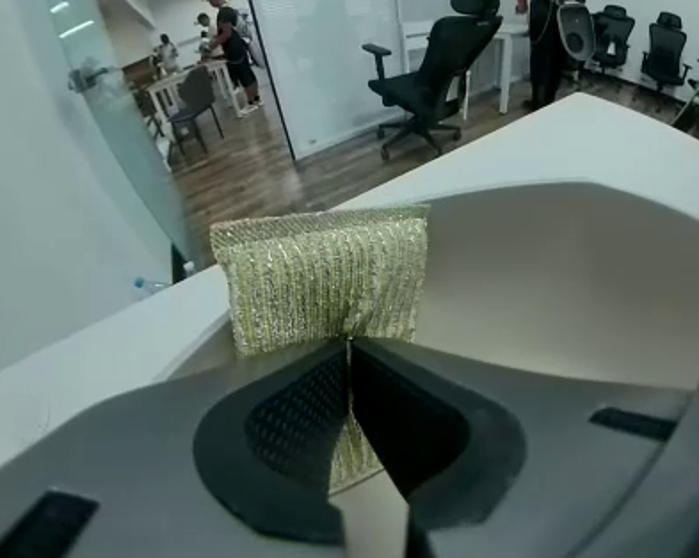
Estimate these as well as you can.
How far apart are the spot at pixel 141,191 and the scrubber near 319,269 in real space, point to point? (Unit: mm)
Somewhere around 1089 mm.
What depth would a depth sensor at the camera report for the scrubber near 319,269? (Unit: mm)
The scrubber near 319,269 sits about 111 mm away.
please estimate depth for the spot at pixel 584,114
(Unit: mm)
346 mm, roughly.
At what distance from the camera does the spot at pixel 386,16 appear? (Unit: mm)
The spot at pixel 386,16 sits about 1409 mm away.
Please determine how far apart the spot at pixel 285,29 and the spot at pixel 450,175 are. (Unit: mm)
Just about 1816 mm.
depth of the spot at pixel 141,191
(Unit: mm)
Roughly 820 mm from the viewpoint.
